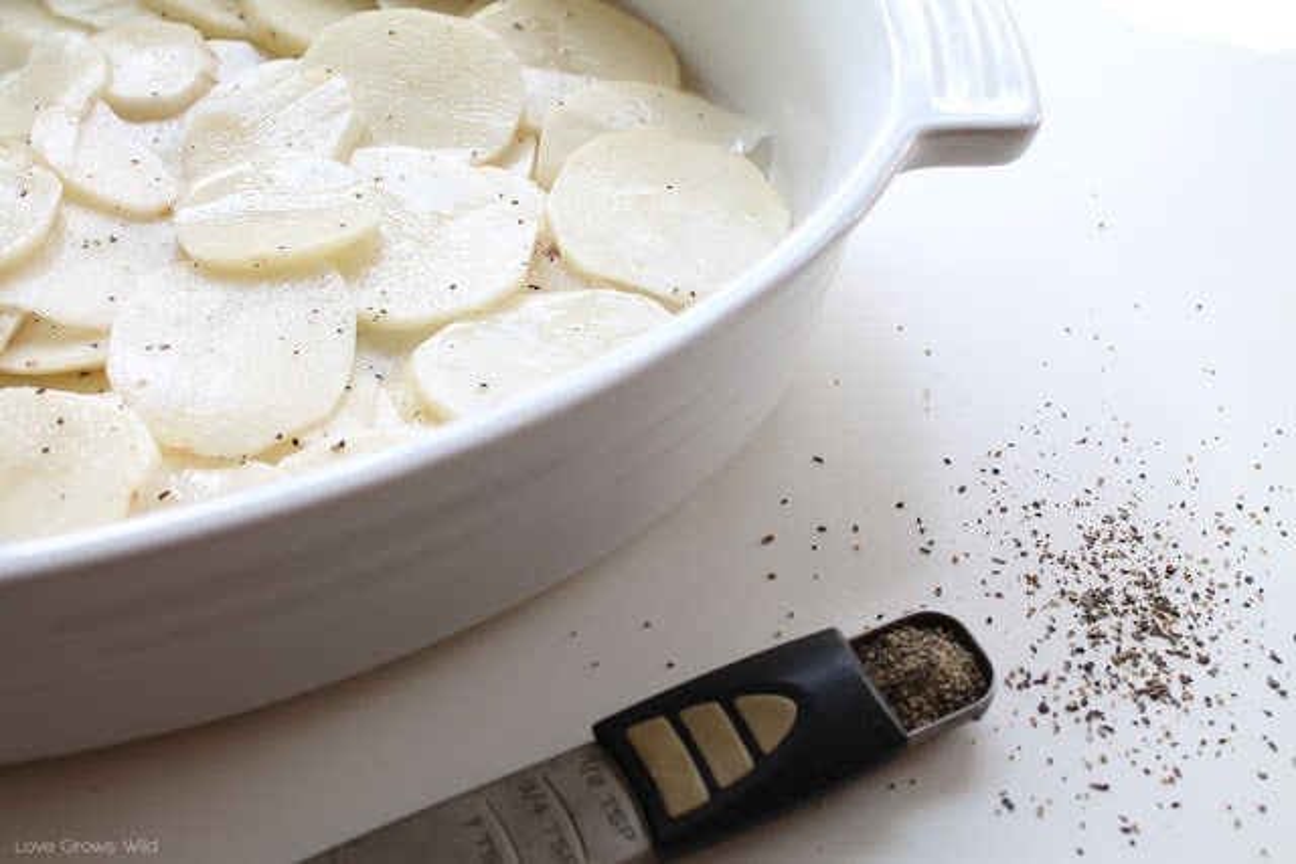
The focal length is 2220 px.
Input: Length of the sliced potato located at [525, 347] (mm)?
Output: 60 mm
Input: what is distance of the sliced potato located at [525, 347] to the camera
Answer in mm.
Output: 520 mm
